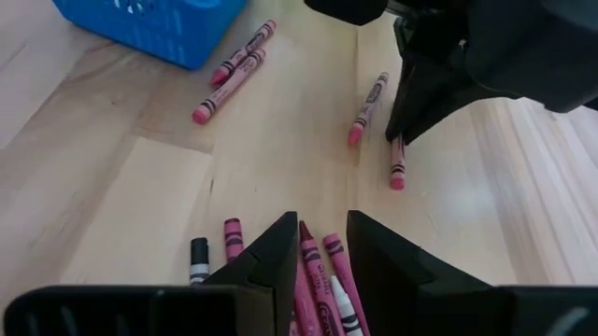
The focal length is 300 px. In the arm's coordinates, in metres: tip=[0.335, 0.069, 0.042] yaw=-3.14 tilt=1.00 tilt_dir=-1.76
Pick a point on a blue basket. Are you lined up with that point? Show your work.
Blue basket: pixel (154, 27)
Where the gripper would land if it went straight down: (286, 266)
Error right in the picture: about -0.093 m
Error up in the picture: about 0.124 m
Picture right, in the arm's axes = (cos(yaw), sin(yaw)) = (cos(-3.14), sin(-3.14)) = (-1.000, -0.002)
Picture up, in the arm's axes = (-sin(yaw), cos(yaw)) = (0.002, -1.000)
Move = error right * picture right + error up * picture up = -0.093 * (-1.000, -0.002) + 0.124 * (0.002, -1.000) = (0.093, -0.124) m
New position = tip + move = (0.335, 0.069) + (0.093, -0.124) = (0.428, -0.055) m
Length of the move = sqrt(0.093^2 + (-0.124)^2) = 0.155 m
Lined up (within 0.02 m)? 0.155 >= 0.02, so no
